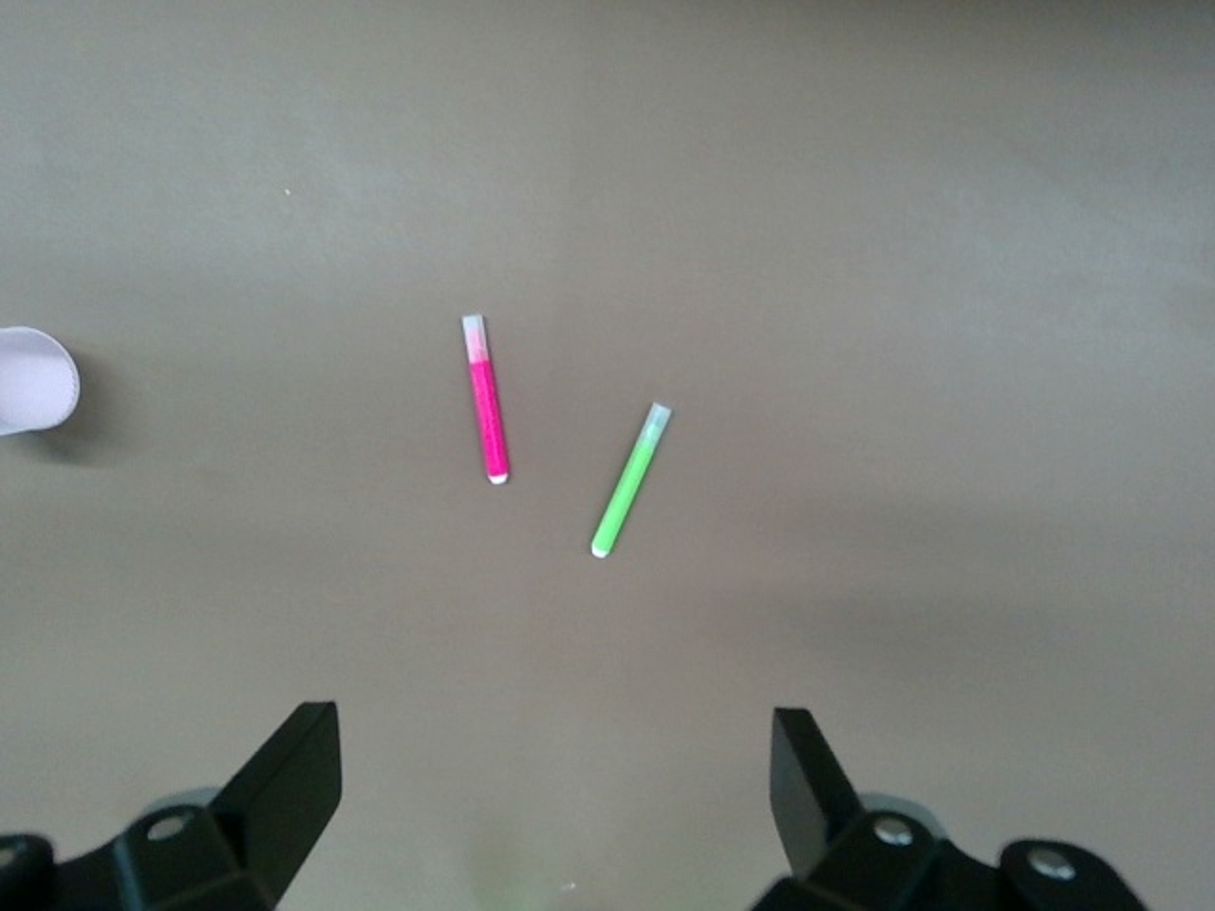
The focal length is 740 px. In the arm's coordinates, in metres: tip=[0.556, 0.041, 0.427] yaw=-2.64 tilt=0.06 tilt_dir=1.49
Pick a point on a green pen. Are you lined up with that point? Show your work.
Green pen: pixel (655, 422)
Spot straight below the gripper: (610, 444)
Gap right in the image ≈ 0.037 m
Gap up in the image ≈ 0.019 m
Image right, in the arm's axes = (cos(yaw), sin(yaw)) = (cos(-2.64), sin(-2.64)) = (-0.877, -0.481)
Image up, in the arm's axes = (-sin(yaw), cos(yaw)) = (0.481, -0.877)
Move = gap right × image right + gap up × image up = 0.037 × (-0.877, -0.481) + 0.019 × (0.481, -0.877) = (-0.023, -0.034) m
New position = tip + move = (0.556, 0.041) + (-0.023, -0.034) = (0.533, 0.007) m
Length of the move = √((-0.023)² + (-0.034)²) = 0.041 m
Lined up (within 0.02 m)? 0.041 ≥ 0.02, so no
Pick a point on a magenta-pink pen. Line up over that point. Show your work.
Magenta-pink pen: pixel (475, 323)
Spot straight below the gripper: (610, 444)
Gap right in the image ≈ -0.102 m
Gap up in the image ≈ 0.097 m
Image right, in the arm's axes = (cos(yaw), sin(yaw)) = (cos(-2.64), sin(-2.64)) = (-0.877, -0.481)
Image up, in the arm's axes = (-sin(yaw), cos(yaw)) = (0.481, -0.877)
Move = gap right × image right + gap up × image up = -0.102 × (-0.877, -0.481) + 0.097 × (0.481, -0.877) = (0.136, -0.036) m
New position = tip + move = (0.556, 0.041) + (0.136, -0.036) = (0.692, 0.005) m
Length of the move = √(0.136² + (-0.036)²) = 0.141 m
Lined up before the move (within 0.02 m)? 0.141 ≥ 0.02, so no
